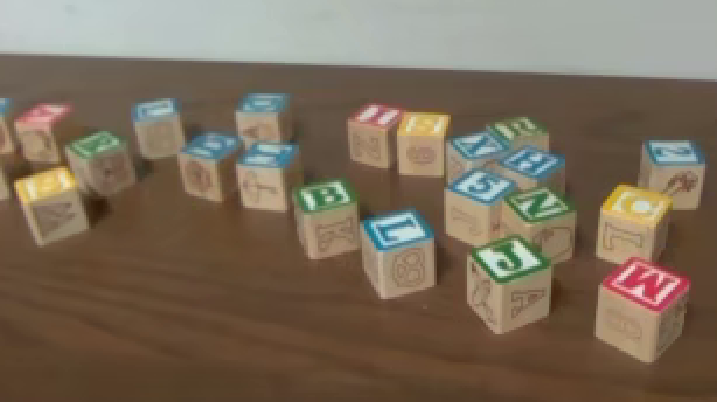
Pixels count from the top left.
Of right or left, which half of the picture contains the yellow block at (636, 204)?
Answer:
right
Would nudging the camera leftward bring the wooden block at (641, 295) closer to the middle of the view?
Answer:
no
